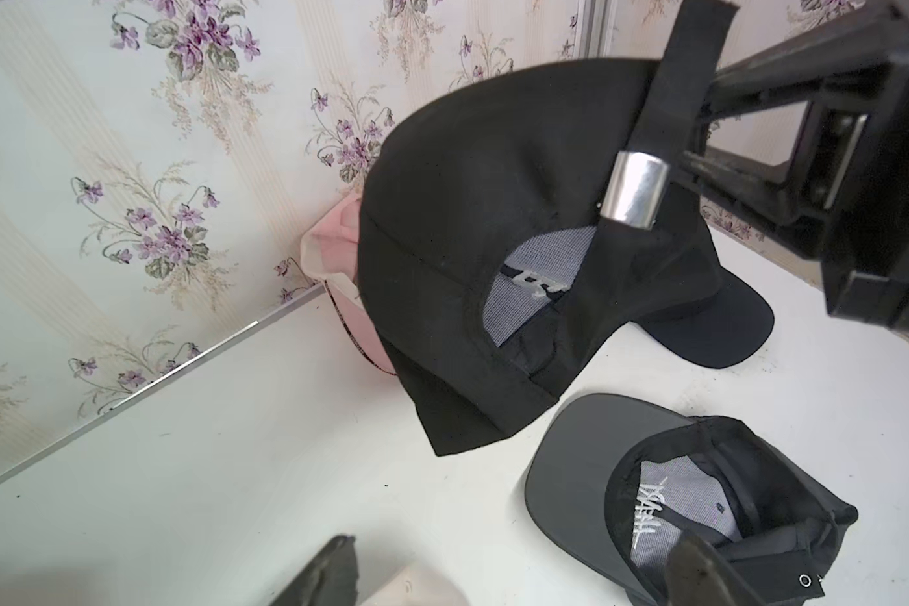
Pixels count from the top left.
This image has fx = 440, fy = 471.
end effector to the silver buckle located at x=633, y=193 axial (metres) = 0.081
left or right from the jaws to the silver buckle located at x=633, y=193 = right
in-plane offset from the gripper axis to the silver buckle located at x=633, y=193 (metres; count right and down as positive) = 0.038, -0.054
